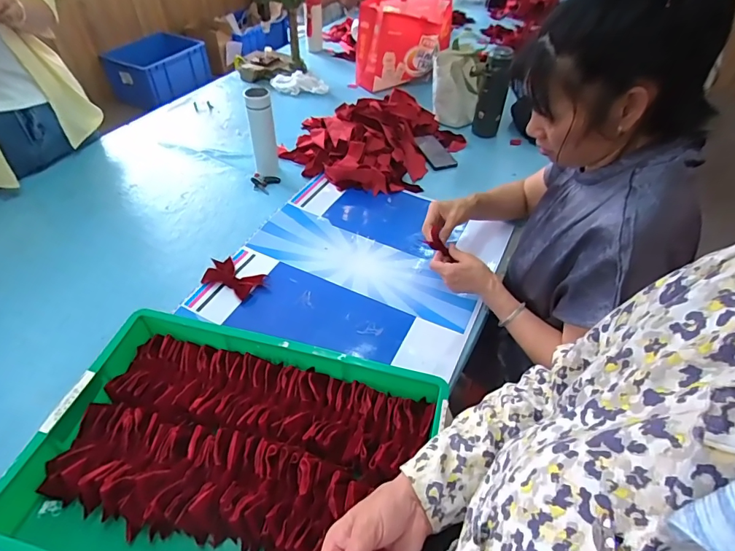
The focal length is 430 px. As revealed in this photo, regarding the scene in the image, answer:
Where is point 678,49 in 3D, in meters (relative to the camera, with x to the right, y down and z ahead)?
(0.393, -0.285, 0.543)

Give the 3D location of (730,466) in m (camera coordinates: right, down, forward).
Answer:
(0.139, 0.073, 0.164)

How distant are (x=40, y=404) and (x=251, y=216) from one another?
22.36 inches

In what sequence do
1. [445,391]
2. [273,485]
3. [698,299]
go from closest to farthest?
1. [698,299]
2. [273,485]
3. [445,391]

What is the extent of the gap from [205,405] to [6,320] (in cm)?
47.3

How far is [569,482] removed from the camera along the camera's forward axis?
24.5 centimetres

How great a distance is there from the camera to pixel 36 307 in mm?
845

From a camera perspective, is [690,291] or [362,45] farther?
[362,45]

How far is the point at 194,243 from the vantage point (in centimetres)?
100.8

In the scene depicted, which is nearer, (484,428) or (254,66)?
(484,428)

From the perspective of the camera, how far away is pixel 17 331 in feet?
2.616

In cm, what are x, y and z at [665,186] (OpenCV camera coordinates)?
(41.8, -12.4, 60.3)

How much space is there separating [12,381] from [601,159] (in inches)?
40.95

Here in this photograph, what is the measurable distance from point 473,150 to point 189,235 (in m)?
0.867

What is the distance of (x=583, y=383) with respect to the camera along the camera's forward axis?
31.0cm

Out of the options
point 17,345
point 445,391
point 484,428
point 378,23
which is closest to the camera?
point 484,428

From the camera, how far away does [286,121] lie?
5.046ft

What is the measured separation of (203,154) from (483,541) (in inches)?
49.19

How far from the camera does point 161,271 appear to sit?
94.0cm

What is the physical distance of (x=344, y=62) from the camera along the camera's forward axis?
6.119ft

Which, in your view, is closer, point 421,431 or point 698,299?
point 698,299

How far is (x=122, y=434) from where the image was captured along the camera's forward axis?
0.640 m

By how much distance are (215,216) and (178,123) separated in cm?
49.9
